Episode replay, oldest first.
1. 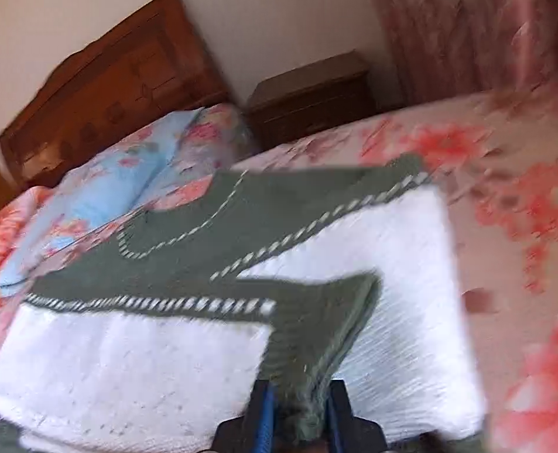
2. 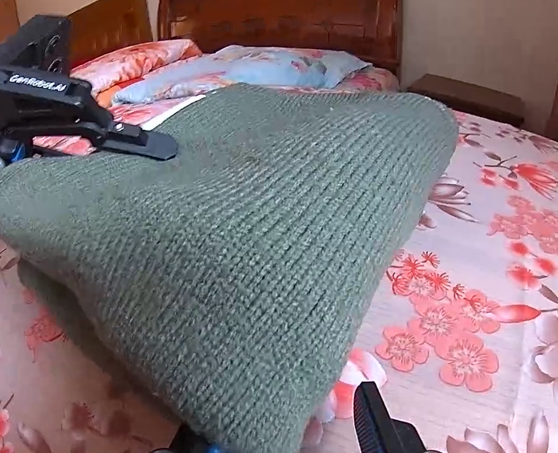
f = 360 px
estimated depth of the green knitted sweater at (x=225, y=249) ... 98 millimeters.
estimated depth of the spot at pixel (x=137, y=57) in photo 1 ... 1413 millimeters.
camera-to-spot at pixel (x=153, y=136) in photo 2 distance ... 199 millimeters.
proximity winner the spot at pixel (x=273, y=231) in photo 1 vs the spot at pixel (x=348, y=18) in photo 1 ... The spot at pixel (x=273, y=231) in photo 1.
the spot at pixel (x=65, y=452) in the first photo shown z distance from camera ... 164 millimeters.
